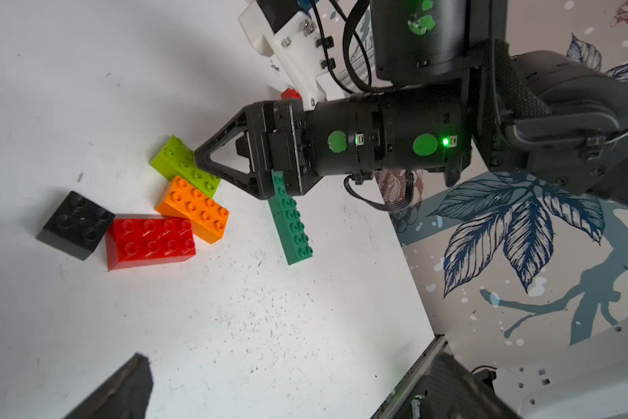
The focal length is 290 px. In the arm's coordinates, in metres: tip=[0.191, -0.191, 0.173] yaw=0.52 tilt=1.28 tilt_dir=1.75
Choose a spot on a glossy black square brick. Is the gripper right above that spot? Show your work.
Glossy black square brick: pixel (74, 229)
Spot straight below the gripper: (96, 404)
Gap right in the picture ≈ -0.054 m
Gap up in the picture ≈ 0.086 m
Picture right, in the arm's axes = (cos(yaw), sin(yaw)) = (cos(0.52), sin(0.52)) = (0.868, 0.497)
Picture up, in the arm's axes = (-sin(yaw), cos(yaw)) = (-0.497, 0.868)
Move = gap right × picture right + gap up × picture up = -0.054 × (0.868, 0.497) + 0.086 × (-0.497, 0.868) = (-0.090, 0.048) m
New position = tip + move = (0.191, -0.191) + (-0.090, 0.048) = (0.101, -0.143) m
Distance to move = √((-0.090)² + 0.048²) = 0.102 m
Lined up (within 0.02 m)? 0.102 ≥ 0.02, so no
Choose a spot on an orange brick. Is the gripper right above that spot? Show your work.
Orange brick: pixel (183, 202)
Spot straight below the gripper: (96, 404)
Gap right in the picture ≈ 0.012 m
Gap up in the picture ≈ 0.145 m
Picture right, in the arm's axes = (cos(yaw), sin(yaw)) = (cos(0.52), sin(0.52)) = (0.868, 0.497)
Picture up, in the arm's axes = (-sin(yaw), cos(yaw)) = (-0.497, 0.868)
Move = gap right × picture right + gap up × picture up = 0.012 × (0.868, 0.497) + 0.145 × (-0.497, 0.868) = (-0.062, 0.132) m
New position = tip + move = (0.191, -0.191) + (-0.062, 0.132) = (0.129, -0.059) m
Distance to move = √((-0.062)² + 0.132²) = 0.146 m
Lined up (within 0.02 m)? 0.146 ≥ 0.02, so no
